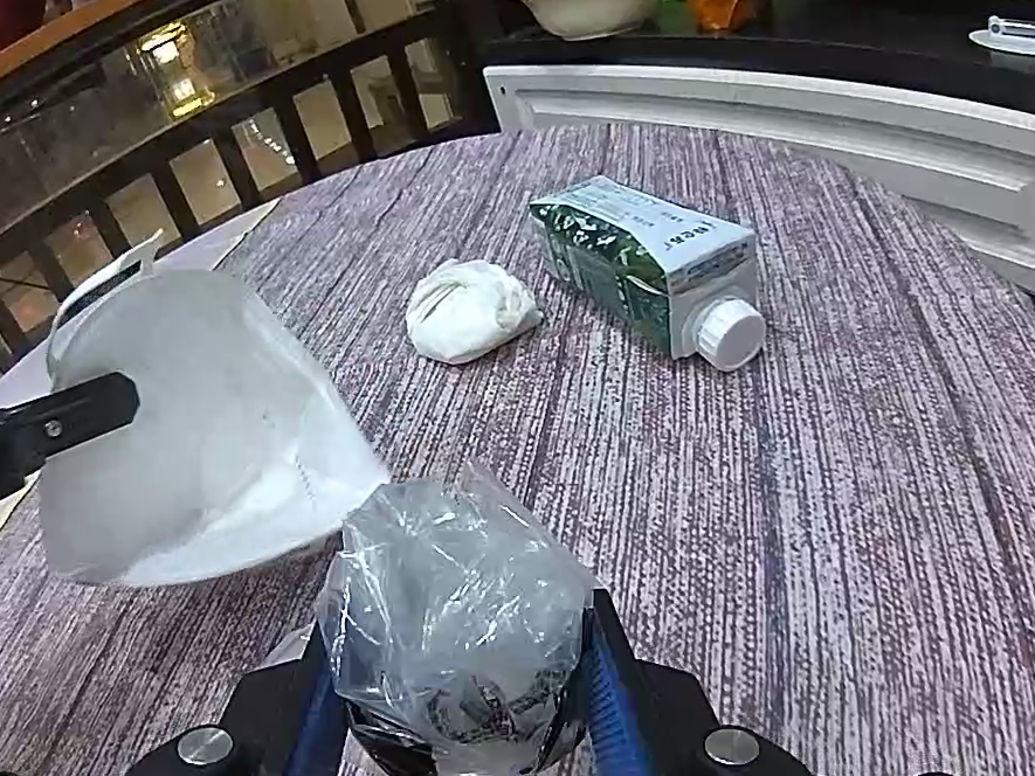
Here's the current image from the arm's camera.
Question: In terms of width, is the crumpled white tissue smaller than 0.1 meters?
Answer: Yep

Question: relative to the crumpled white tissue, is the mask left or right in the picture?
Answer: Left

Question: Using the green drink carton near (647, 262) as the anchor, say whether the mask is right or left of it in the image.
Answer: Left

